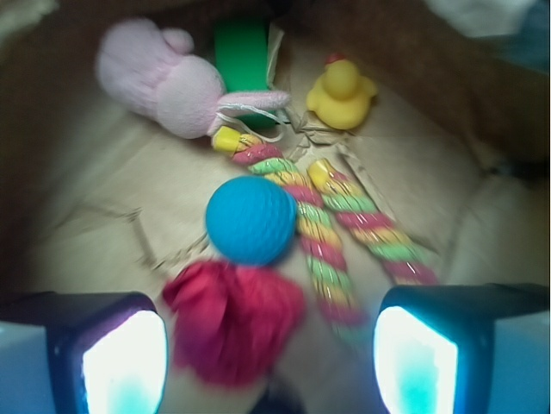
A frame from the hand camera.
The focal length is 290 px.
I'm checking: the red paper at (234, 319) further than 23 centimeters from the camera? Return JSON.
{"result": false}
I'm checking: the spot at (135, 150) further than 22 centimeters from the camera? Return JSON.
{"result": false}
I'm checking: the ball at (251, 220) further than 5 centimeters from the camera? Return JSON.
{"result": true}
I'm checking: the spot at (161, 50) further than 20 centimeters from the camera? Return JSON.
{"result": false}
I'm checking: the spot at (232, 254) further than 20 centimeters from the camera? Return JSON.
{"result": false}
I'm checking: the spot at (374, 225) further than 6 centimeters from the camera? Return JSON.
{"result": true}
